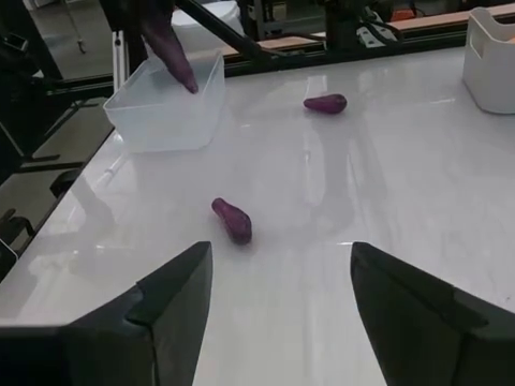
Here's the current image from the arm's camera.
Compared with the fingertips, the small eggplant at (234,218) sits off to the side by 0.025 meters left.
The camera's distance to the small eggplant at (234,218) comes out to 0.299 meters.
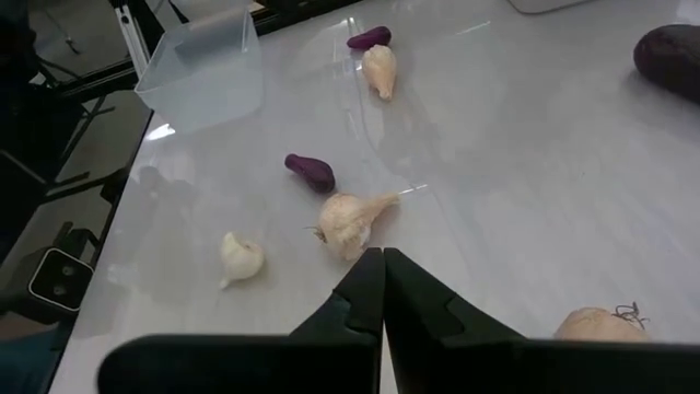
Compared with the fingertips, the large dark eggplant at (667,50) sits off to the side by 0.230 meters right.
The camera's distance to the garlic bulb at (242,253) comes out to 0.248 meters.
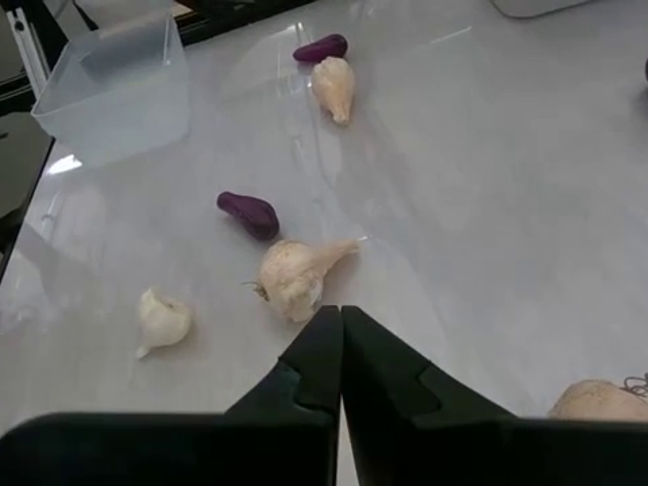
Compared with the fingertips, the garlic bulb at (162,312) sits off to the side by 0.089 meters left.
The camera's distance to the garlic bulb at (162,312) comes out to 0.248 meters.
